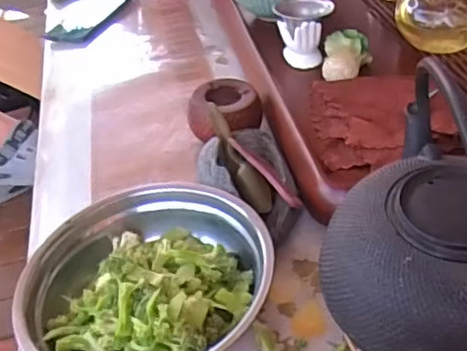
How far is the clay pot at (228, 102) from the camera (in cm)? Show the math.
Endpoints: (187, 111), (263, 111)
True span ≈ 8.4 cm
Span in the image = 263 - 187 = 76 px
Focal length ≈ 590 px
Depth = focal length × true span / span in the image = 590 × 8.4 / 76 = 65.2 cm
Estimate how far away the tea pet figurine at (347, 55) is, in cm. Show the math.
Endpoints: (346, 28), (346, 80)
True span ≈ 5.7 cm
Span in the image = 80 - 28 = 52 px
Depth = focal length × true span / span in the image = 590 × 5.7 / 52 = 64.7 cm
